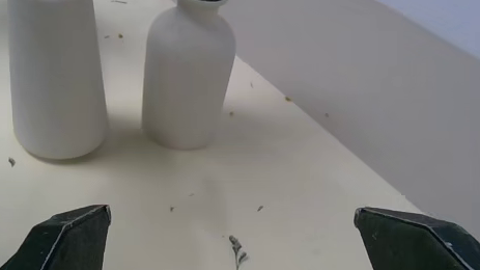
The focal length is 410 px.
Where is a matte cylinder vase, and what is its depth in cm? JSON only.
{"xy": [191, 44], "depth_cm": 31.6}
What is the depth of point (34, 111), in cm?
31.2
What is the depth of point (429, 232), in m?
0.075
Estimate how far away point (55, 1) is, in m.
0.261
